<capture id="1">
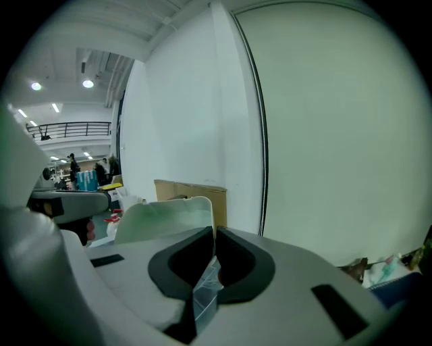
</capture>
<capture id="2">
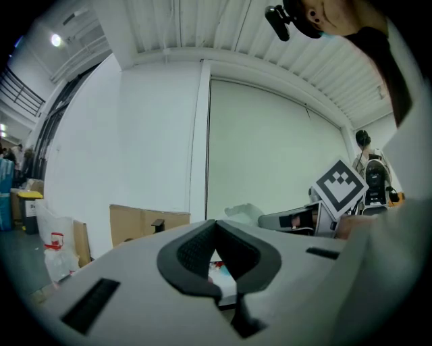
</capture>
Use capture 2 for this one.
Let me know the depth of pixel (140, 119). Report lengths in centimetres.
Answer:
Close to 70.0 centimetres.
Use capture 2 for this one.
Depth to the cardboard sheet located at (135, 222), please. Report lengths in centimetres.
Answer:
Somewhere near 53.3 centimetres.
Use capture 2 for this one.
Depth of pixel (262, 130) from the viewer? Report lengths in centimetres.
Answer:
107.8 centimetres, roughly.
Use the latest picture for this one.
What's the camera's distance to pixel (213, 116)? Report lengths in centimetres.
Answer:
It's roughly 102.3 centimetres from the lens.
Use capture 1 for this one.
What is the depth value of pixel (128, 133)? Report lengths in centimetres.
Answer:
Approximately 118.6 centimetres.
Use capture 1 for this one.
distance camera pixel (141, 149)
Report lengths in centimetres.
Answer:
Roughly 86.9 centimetres.
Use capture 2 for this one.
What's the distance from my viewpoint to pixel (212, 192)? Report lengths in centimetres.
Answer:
The camera is 86.1 centimetres from pixel (212, 192).
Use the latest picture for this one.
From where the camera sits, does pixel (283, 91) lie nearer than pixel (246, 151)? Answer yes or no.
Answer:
no
